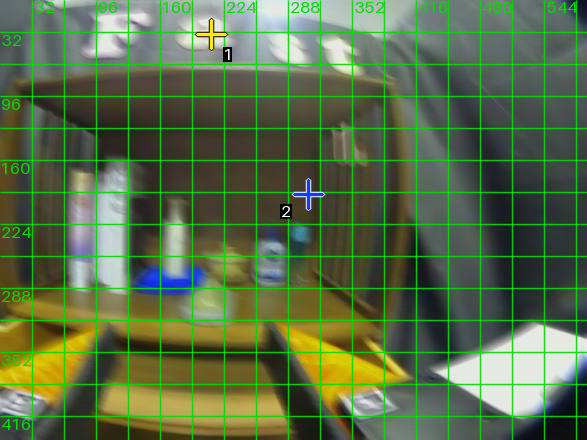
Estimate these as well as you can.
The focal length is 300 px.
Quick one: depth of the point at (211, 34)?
113.3 cm
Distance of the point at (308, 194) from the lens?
70.6 cm
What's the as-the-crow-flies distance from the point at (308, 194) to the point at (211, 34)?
106.9 cm
